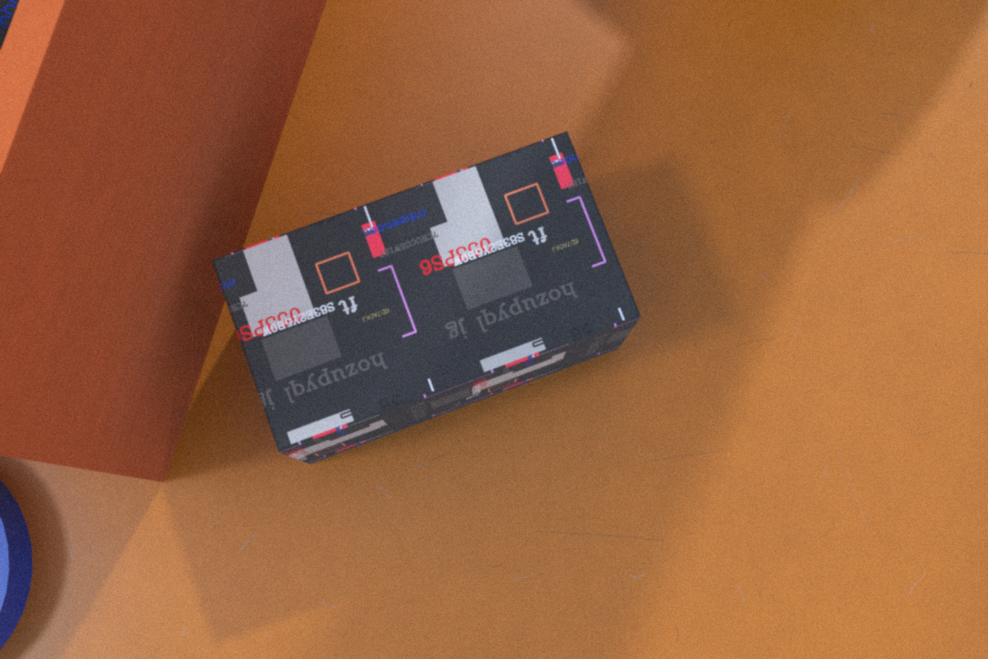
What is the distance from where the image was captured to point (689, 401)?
1.613ft

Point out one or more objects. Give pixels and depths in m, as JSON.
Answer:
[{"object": "box", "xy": [428, 300], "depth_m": 0.421}]

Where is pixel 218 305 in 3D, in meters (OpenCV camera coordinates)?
(-0.101, -0.009, 0.488)

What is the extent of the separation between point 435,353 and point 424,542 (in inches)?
3.76

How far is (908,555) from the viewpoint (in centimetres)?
48.3

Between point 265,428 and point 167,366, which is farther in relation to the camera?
point 265,428

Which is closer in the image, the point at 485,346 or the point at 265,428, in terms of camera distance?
the point at 485,346

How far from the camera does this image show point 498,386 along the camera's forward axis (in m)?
0.465

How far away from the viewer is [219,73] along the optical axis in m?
0.406

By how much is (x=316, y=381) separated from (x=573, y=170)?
106 millimetres

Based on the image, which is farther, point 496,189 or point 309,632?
point 309,632

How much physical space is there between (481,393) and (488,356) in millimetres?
51

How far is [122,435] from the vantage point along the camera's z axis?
0.418 metres

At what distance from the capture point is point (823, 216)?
0.503 metres

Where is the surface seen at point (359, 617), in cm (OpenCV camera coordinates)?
(-4.8, 10.3, 47.9)

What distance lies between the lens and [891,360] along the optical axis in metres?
0.494

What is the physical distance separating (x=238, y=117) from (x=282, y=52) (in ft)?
0.141

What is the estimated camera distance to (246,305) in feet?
1.378
